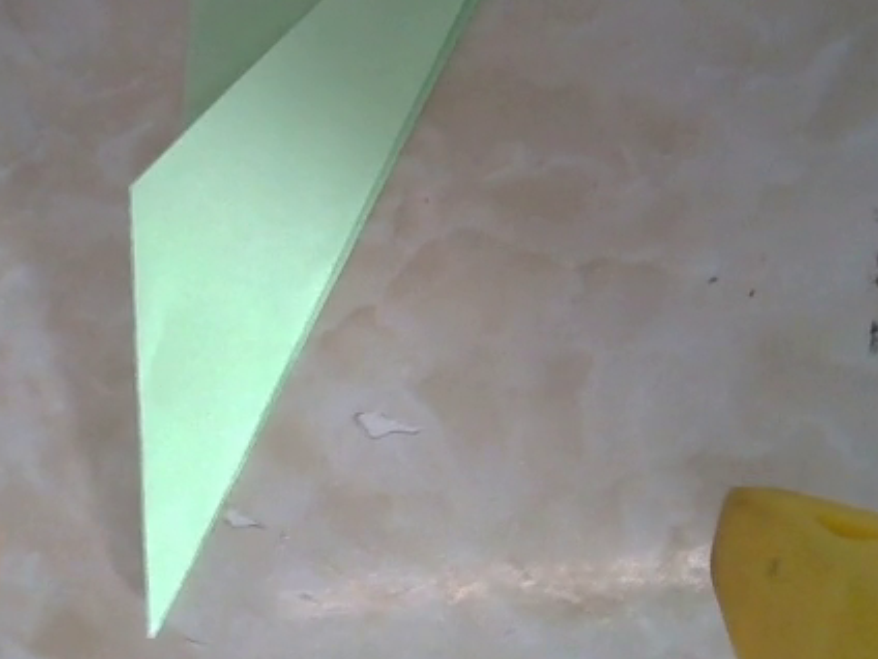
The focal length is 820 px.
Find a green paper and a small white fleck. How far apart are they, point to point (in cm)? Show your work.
Green paper: pixel (322, 42), depth ≈ 20.3 cm
Small white fleck: pixel (377, 425), depth ≈ 21.0 cm
Difference in the image plane ≈ 9.8 cm
Depth difference = 21.0 − 20.3 = 0.7 cm
Straight-line distance = √(difference in the image plane² + depth difference²) = √(9.8² + 0.7²) = 9.8 cm
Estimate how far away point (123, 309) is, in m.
0.234
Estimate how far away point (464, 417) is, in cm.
20.2
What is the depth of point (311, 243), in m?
0.207
